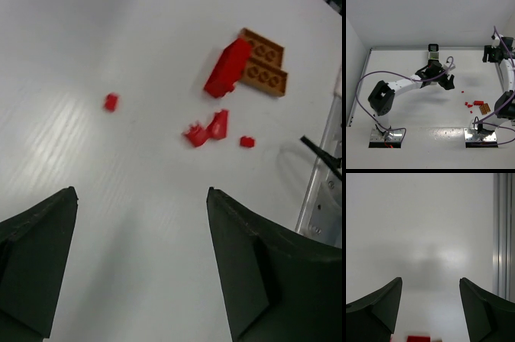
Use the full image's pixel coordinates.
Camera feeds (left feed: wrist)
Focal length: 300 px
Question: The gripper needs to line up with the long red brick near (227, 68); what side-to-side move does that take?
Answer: Right: 8.8cm

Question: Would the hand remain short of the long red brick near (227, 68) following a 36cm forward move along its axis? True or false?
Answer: False

